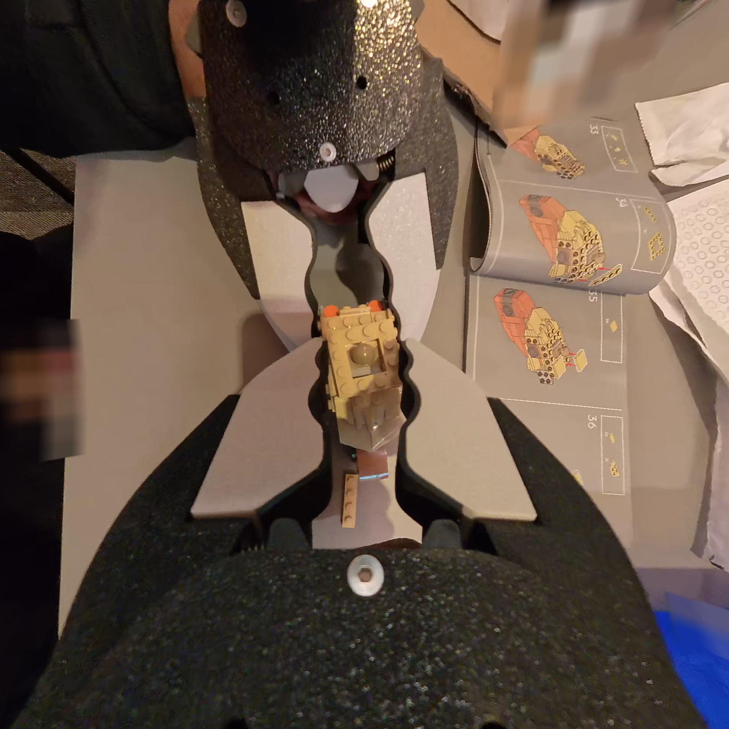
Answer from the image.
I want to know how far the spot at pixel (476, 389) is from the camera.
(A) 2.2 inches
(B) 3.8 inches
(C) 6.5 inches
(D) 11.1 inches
B
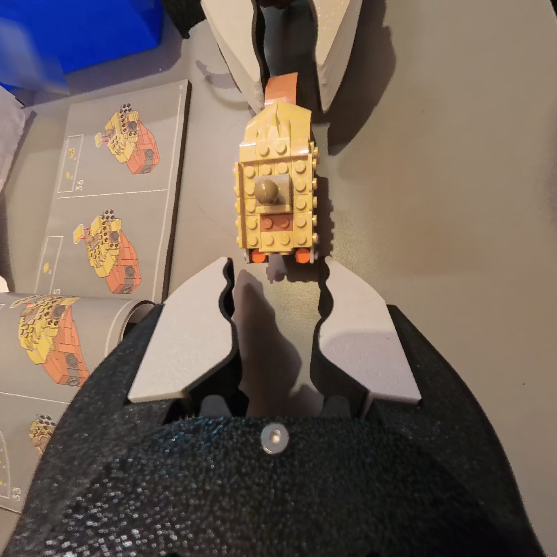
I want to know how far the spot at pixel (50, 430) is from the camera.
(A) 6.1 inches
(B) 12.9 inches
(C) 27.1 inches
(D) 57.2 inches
A
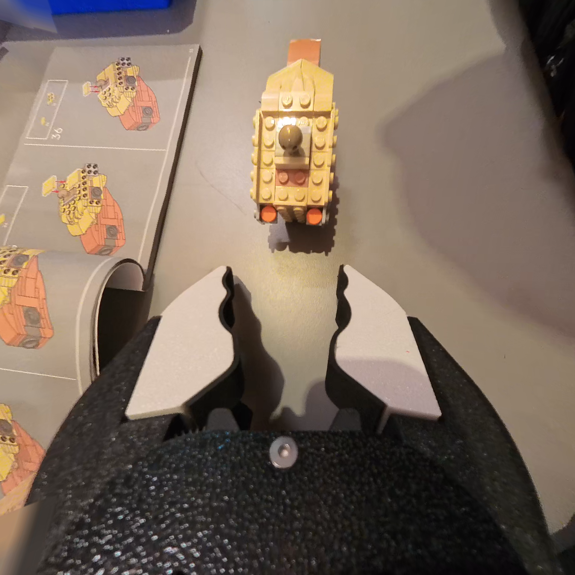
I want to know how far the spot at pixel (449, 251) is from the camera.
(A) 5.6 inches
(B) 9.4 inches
A
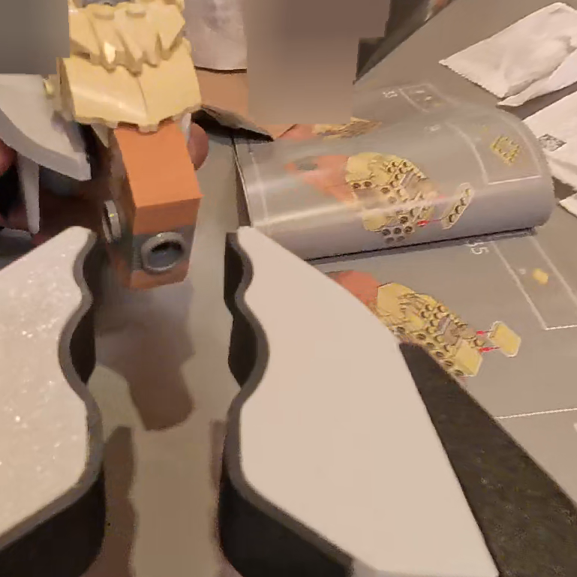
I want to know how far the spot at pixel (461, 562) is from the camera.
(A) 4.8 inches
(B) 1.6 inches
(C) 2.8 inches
C
